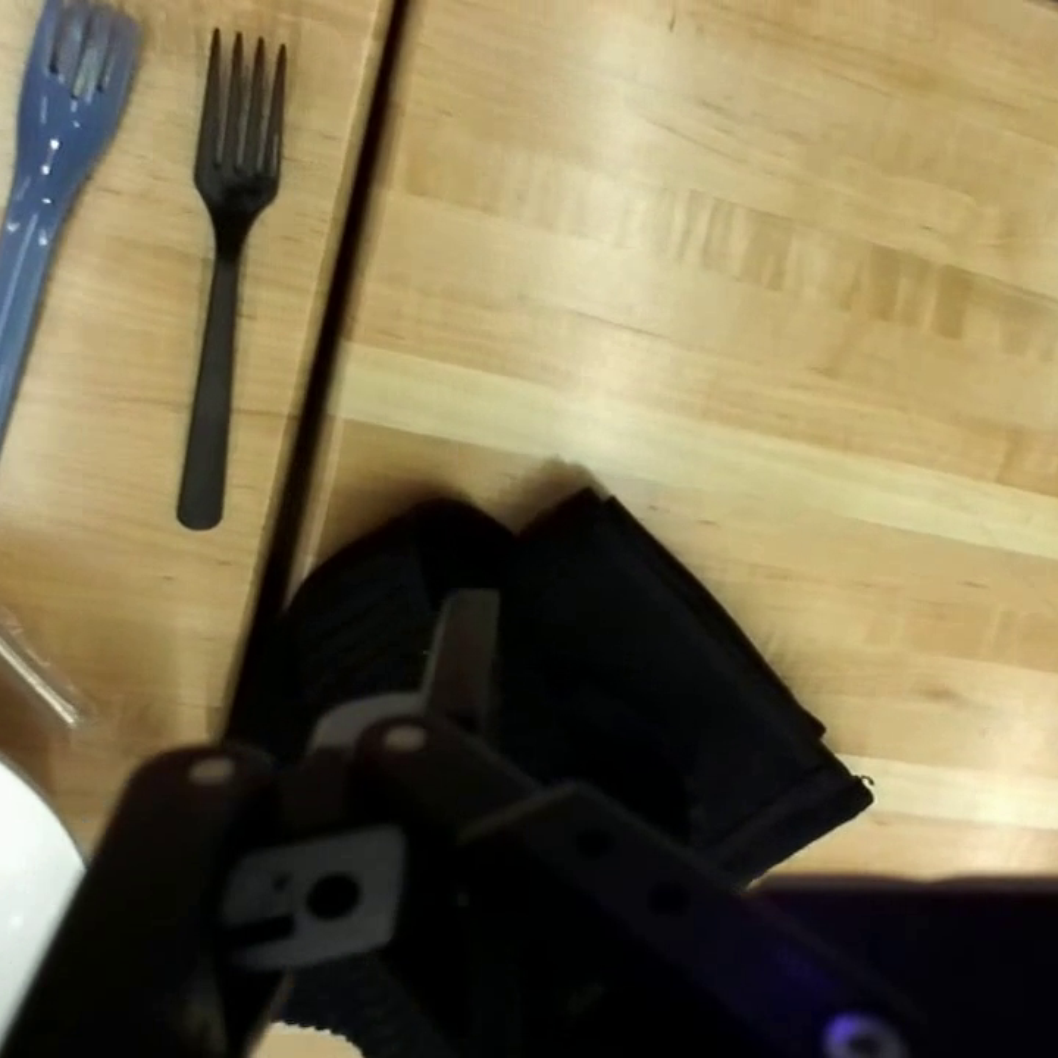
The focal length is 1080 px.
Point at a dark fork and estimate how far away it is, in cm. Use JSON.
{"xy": [237, 152], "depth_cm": 33.4}
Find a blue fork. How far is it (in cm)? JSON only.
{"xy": [60, 144], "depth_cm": 31.8}
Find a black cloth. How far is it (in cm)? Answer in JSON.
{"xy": [648, 710], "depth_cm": 40.4}
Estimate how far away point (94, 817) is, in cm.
39.8
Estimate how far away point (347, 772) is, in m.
0.113
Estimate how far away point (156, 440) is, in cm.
36.0
